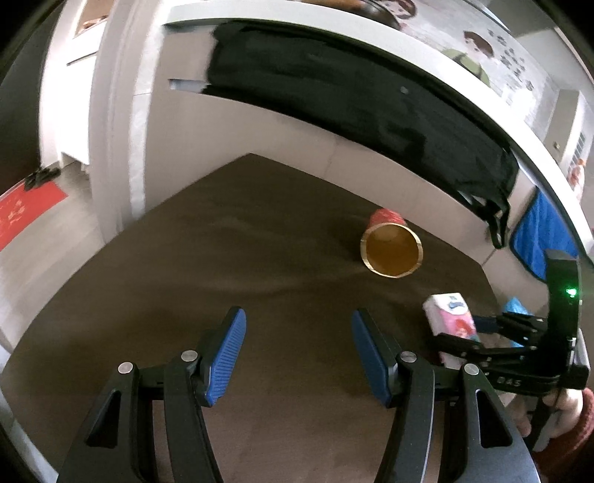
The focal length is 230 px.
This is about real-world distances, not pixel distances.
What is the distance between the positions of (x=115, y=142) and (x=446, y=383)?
66.7 cm

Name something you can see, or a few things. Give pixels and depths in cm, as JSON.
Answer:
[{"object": "brown tabletop", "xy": [223, 260], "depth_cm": 20.0}, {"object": "pack", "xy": [451, 316], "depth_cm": 18.2}, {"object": "cup", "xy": [392, 247], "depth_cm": 27.2}]

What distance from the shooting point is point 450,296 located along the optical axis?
0.651 ft

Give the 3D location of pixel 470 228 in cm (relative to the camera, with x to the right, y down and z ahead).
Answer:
(37.8, -4.9, 39.2)

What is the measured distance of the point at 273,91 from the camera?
345 mm

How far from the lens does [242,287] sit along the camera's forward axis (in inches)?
7.31

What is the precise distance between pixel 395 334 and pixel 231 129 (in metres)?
0.466

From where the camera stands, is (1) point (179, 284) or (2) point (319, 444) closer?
(2) point (319, 444)

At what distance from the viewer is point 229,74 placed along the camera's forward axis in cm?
33.6

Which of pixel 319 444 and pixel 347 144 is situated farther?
pixel 347 144

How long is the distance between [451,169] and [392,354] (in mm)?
413

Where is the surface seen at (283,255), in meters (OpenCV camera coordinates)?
(-0.014, 0.005, 0.232)

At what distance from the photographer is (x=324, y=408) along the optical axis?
0.128 metres

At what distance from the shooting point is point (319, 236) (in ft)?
0.915

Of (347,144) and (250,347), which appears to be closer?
(250,347)

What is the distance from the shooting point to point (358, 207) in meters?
0.384

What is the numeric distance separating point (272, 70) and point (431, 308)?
44.5cm

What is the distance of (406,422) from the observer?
0.138 feet
